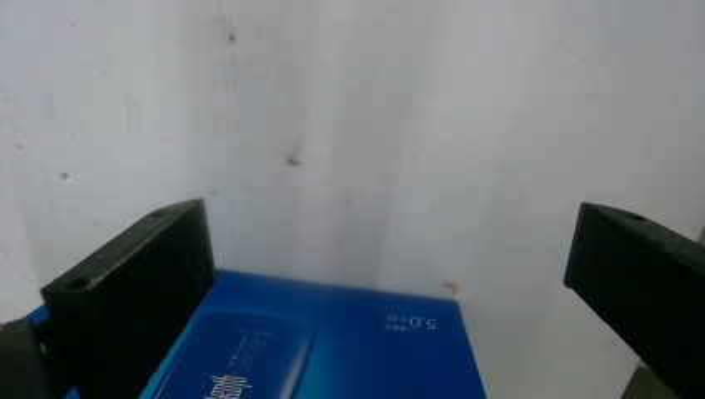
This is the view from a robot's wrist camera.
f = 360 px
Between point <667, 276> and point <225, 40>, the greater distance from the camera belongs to point <225, 40>.
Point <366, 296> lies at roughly 24.4 centimeters from the camera.
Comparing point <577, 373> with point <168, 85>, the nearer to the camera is point <168, 85>.
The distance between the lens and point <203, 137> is 22.2 centimeters.
